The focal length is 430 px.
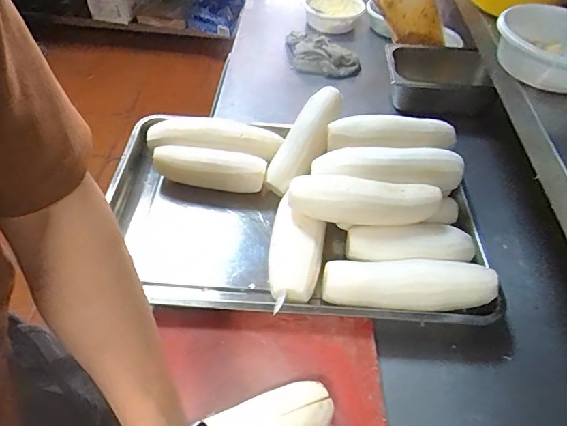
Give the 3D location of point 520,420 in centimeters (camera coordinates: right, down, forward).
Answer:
(28.6, 25.0, 51.6)

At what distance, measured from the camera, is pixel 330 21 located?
1.147 meters

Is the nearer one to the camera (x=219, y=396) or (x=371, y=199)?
(x=219, y=396)

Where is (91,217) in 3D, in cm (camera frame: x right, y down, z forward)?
(-14.4, 0.3, 32.0)

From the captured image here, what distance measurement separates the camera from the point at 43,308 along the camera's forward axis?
0.332 m

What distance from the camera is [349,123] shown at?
0.703 m

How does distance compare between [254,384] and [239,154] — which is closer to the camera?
[254,384]

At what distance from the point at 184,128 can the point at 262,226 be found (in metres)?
0.223

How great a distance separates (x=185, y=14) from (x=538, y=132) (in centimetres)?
251.2

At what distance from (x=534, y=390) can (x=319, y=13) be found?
0.998m

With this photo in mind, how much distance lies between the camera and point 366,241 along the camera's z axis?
62.4 centimetres

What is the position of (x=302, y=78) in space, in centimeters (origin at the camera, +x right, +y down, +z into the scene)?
(4.9, -34.9, 111.5)

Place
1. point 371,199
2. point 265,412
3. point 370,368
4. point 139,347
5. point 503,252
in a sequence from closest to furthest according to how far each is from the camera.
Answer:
point 139,347 < point 265,412 < point 370,368 < point 371,199 < point 503,252

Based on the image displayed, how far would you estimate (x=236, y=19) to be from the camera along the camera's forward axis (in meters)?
2.475

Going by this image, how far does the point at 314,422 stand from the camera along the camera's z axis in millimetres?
466

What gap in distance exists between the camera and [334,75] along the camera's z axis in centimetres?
104.9

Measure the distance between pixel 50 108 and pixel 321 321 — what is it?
0.413 m

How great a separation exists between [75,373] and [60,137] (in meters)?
0.286

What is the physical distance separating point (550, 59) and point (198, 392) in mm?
570

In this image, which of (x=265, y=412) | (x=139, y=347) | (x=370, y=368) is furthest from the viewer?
(x=370, y=368)

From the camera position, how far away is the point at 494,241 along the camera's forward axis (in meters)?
0.734

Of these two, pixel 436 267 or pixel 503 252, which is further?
pixel 503 252

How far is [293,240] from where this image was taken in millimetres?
612
